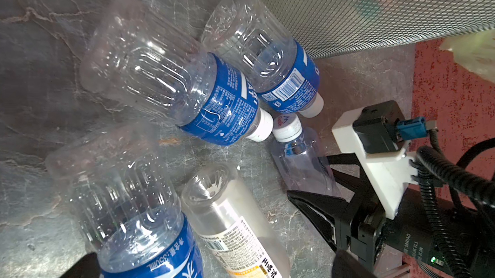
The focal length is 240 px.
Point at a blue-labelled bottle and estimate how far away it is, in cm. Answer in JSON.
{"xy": [244, 34], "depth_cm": 19.5}
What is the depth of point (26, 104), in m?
0.152
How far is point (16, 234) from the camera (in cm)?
15.0
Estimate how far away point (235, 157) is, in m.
0.263
